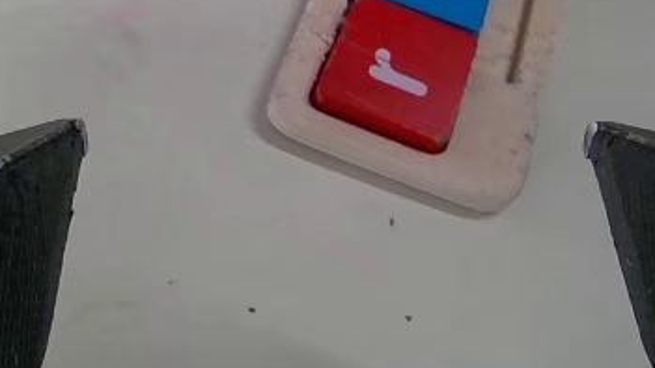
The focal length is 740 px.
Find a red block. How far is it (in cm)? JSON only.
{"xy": [396, 68], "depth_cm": 15.8}
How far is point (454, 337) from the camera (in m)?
0.136
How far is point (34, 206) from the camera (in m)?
0.082
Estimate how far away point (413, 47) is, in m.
0.161
